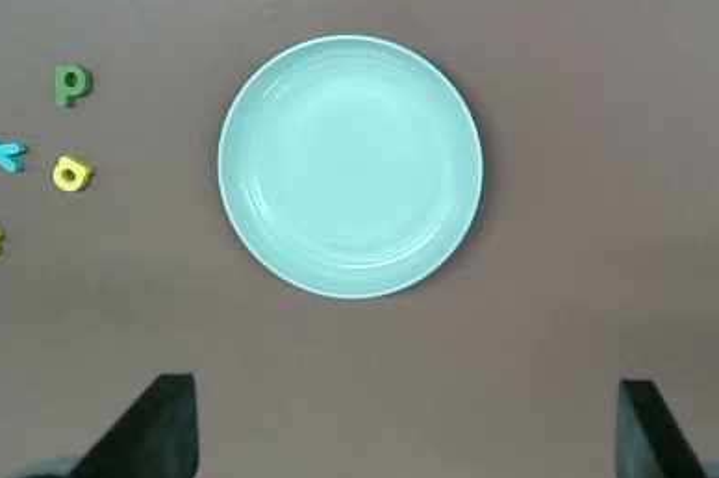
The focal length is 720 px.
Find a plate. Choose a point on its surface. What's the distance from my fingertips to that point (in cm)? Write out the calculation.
Where the fingertips would meet: pixel (413, 395), depth ≈ 16.4 cm
Plate: pixel (351, 167), depth ≈ 55.7 cm
Forward = object depth - fingertip depth = 55.7 - 16.4 = 39.3 cm
Right of the fingertips ≈ -7.4 cm
Down from the fingertips ≈ -3.4 cm
Straight-line distance = √(forward² + right² + down²) = √(39.3² + (-7.4)² + (-3.4)²) = 40.1 cm
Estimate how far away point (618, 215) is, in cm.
55.9
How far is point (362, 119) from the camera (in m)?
0.55
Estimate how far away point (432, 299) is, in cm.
57.0
